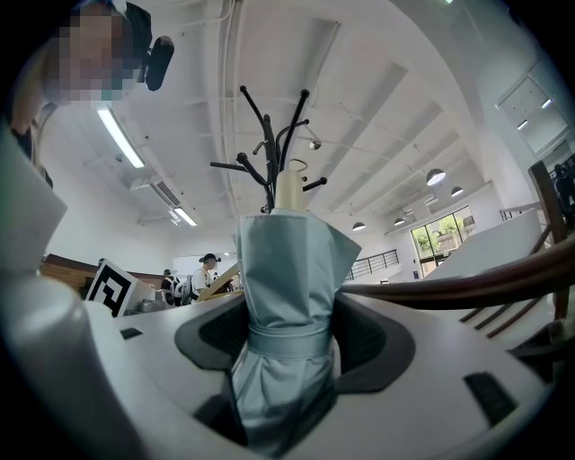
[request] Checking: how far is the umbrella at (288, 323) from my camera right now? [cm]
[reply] 6.5 cm
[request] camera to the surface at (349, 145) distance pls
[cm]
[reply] 267.1 cm
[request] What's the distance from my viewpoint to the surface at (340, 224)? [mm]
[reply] 5389 mm
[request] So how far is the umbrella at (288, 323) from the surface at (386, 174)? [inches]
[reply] 191.3 in
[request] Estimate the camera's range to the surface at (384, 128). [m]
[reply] 2.189 m
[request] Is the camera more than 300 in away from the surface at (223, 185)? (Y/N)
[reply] N
